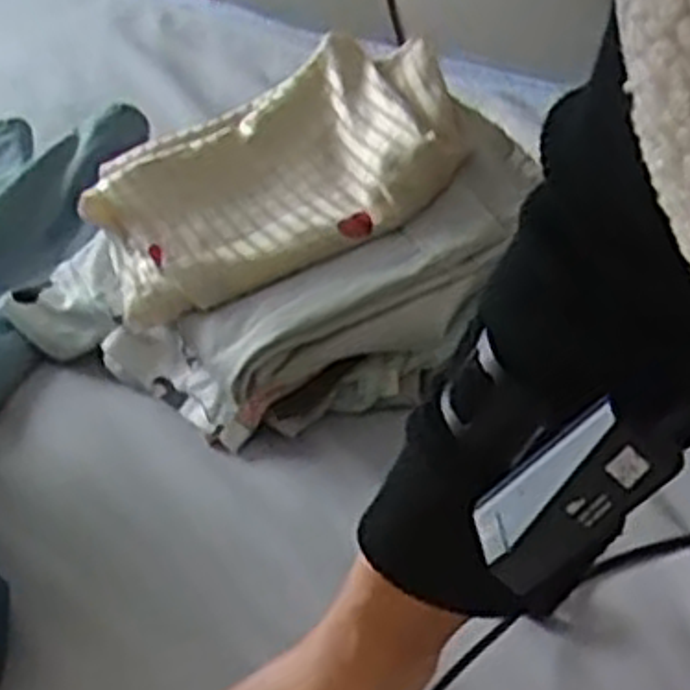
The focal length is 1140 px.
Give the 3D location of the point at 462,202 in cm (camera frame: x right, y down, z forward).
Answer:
(7.9, -9.7, 76.6)

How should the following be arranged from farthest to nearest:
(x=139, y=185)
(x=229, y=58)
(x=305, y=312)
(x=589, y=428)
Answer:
(x=229, y=58) > (x=139, y=185) > (x=305, y=312) > (x=589, y=428)

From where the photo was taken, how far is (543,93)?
1005 millimetres

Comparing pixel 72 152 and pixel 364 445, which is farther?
pixel 72 152

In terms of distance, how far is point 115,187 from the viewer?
0.806 meters

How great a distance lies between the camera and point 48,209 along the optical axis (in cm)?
99.7

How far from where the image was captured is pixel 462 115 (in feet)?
2.503

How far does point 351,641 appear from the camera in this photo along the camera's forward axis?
0.446m

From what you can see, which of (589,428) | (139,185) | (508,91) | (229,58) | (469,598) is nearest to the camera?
(589,428)

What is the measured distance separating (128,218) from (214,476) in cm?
19.1

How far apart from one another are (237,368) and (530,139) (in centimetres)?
41.1

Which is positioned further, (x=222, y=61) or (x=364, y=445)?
(x=222, y=61)

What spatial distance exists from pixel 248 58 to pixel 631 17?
3.530ft

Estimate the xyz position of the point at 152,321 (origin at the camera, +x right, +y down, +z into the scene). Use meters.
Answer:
(-0.129, -0.016, 0.769)

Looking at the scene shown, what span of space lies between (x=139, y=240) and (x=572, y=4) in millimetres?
499

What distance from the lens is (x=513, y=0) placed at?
40.41 inches

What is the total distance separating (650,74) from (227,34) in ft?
3.699

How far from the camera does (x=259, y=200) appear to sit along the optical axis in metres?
0.784

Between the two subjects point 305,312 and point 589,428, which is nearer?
point 589,428

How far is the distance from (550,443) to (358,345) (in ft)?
1.137

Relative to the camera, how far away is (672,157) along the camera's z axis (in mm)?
186

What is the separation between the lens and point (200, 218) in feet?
2.556

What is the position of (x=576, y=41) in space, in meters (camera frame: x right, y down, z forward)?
(0.213, -0.280, 1.033)
